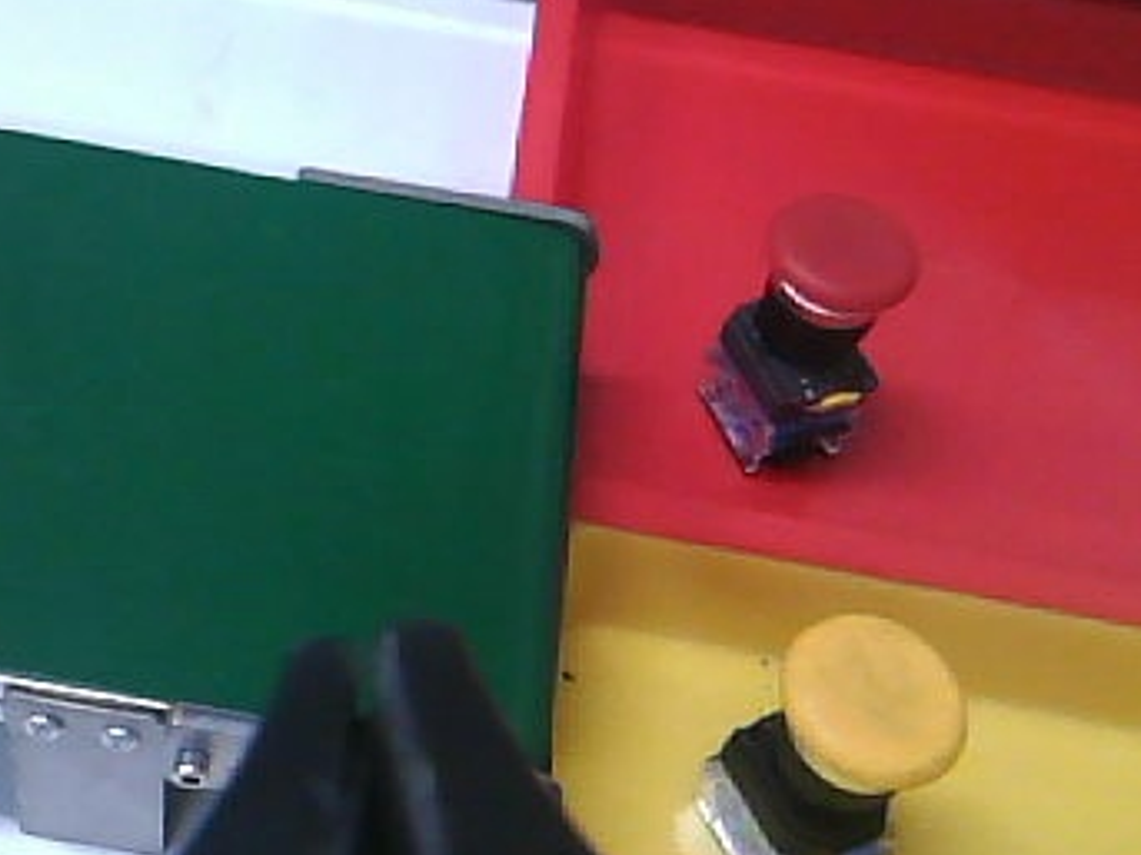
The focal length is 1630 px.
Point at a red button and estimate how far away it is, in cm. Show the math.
Position in the image: (843, 254)
Endpoints: (770, 259), (916, 259)
Size in pixels = 916 - 770 = 146 px
Real size ~ 3.6 cm
Depth = focal length * real size / size in pixels = 1630 * 3.6 / 146 = 40.2 cm
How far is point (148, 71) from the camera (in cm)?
54.0
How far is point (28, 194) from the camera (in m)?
0.41
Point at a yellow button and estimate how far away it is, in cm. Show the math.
Position in the image: (873, 700)
Endpoints: (783, 705), (963, 705)
Size in pixels = 963 - 783 = 180 px
Real size ~ 3.6 cm
Depth = focal length * real size / size in pixels = 1630 * 3.6 / 180 = 32.6 cm
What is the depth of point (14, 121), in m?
0.52
